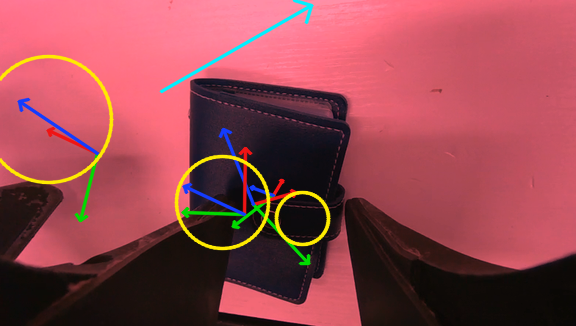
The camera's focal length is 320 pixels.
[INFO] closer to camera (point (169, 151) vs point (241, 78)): Point (241, 78)
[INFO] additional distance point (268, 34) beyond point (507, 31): 26 millimetres
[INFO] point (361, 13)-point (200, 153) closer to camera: Point (361, 13)
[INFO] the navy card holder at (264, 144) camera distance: 139 millimetres
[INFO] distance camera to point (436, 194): 147 millimetres
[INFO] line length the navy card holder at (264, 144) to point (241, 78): 37 millimetres
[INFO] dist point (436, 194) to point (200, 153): 113 millimetres
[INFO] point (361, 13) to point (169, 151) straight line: 124 millimetres
